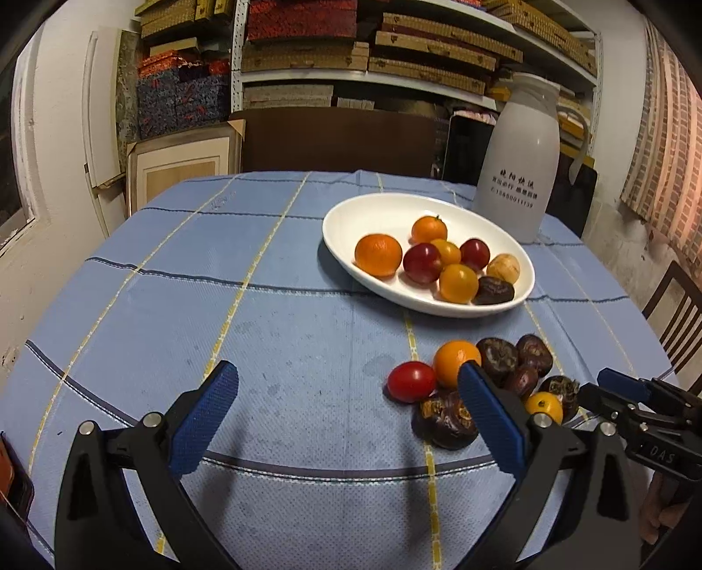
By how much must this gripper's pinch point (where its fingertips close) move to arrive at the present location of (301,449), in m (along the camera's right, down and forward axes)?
(-0.028, 0.064, 0.014)

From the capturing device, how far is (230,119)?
923mm

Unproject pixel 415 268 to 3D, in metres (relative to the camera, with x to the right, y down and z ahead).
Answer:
(0.065, -0.020, 0.251)

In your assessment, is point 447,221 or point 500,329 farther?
point 447,221

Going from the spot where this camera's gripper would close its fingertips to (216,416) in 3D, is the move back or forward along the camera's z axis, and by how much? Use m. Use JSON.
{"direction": "back", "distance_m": 0.044}

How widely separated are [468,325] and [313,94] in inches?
45.12

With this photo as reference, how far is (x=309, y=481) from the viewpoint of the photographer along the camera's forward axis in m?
0.13

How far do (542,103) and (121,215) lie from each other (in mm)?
1654

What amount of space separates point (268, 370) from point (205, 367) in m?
0.05

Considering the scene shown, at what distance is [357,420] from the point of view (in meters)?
0.16

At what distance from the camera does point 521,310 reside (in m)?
0.26

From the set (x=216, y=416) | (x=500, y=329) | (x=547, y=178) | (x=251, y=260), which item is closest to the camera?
(x=216, y=416)

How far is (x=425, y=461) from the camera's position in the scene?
0.14m

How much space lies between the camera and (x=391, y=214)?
1.257 ft

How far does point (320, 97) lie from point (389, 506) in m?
1.27

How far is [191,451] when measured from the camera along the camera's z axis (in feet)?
0.21

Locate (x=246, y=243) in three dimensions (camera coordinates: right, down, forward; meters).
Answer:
(-0.127, -0.057, 0.320)

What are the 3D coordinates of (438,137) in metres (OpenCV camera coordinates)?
(0.407, -0.669, 1.013)

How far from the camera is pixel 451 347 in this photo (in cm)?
17.6

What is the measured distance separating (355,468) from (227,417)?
0.09 meters

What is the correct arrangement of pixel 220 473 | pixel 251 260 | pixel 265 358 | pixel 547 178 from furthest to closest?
pixel 547 178
pixel 251 260
pixel 265 358
pixel 220 473

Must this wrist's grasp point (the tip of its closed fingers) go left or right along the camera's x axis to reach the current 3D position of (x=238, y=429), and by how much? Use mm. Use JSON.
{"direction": "left", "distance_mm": 71}

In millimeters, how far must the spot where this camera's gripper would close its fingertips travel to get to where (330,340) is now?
85

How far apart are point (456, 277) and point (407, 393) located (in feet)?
0.39

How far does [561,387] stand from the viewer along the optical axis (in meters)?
0.15

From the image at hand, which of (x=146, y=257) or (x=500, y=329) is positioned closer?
(x=500, y=329)

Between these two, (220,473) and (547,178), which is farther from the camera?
(547,178)
